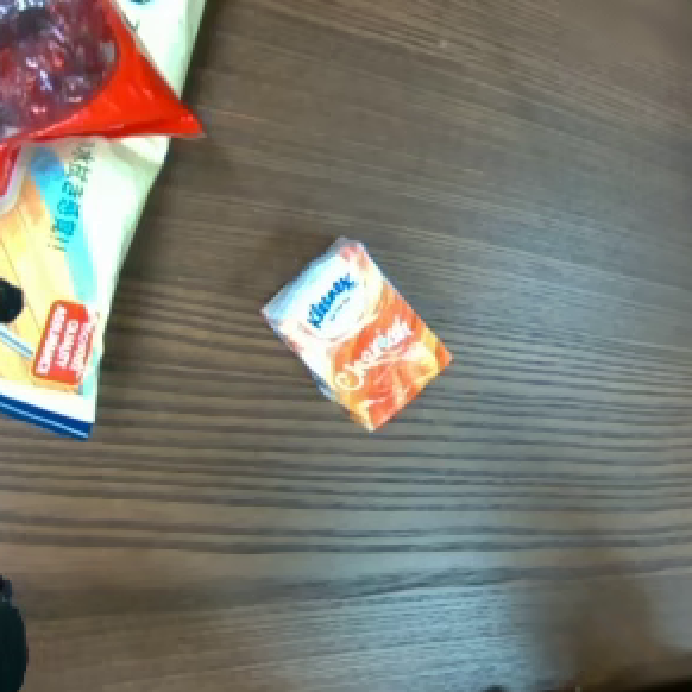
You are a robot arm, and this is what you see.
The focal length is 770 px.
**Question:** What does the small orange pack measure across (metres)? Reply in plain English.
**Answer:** Side to side, the width of the small orange pack is about 0.051 m.

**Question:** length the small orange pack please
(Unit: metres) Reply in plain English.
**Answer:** In real life, the small orange pack is about 0.073 m long.

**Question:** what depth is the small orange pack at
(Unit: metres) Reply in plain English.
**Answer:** The small orange pack appears at a camera distance of 0.327 m.

